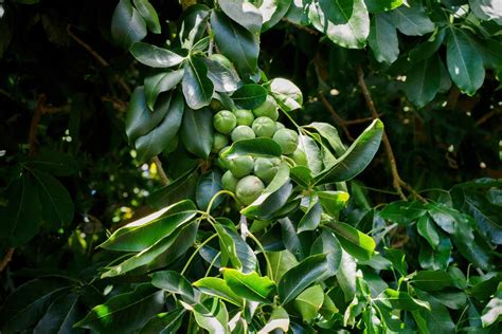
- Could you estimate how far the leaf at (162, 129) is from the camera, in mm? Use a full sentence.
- The distance from the camera to the leaf at (162, 129) is 1600 millimeters.
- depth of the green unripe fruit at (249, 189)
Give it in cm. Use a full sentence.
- The distance from the camera to the green unripe fruit at (249, 189) is 149.2 centimeters.
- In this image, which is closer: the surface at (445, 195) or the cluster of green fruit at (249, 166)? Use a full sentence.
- Comparing the surface at (445, 195) and the cluster of green fruit at (249, 166), the smaller distance from the camera belongs to the cluster of green fruit at (249, 166).
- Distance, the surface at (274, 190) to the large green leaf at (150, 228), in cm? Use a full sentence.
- The distance from the surface at (274, 190) to the large green leaf at (150, 228) is 16.5 centimeters.
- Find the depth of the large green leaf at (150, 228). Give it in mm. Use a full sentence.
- In this image, the depth of the large green leaf at (150, 228) is roughly 1476 millimeters.
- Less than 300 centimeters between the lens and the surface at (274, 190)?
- yes
